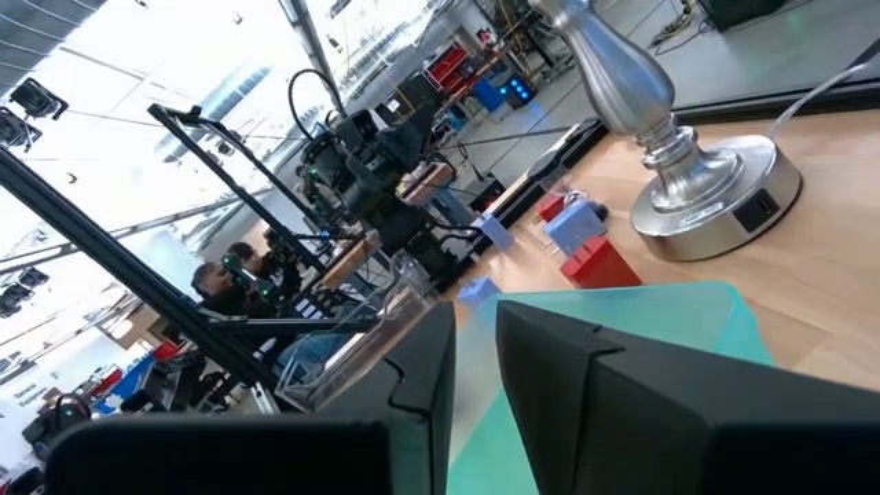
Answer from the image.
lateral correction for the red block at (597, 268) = Right
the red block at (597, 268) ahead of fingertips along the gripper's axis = 10.4 inches
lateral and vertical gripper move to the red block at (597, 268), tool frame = Right: 5.0 inches, down: 3.9 inches
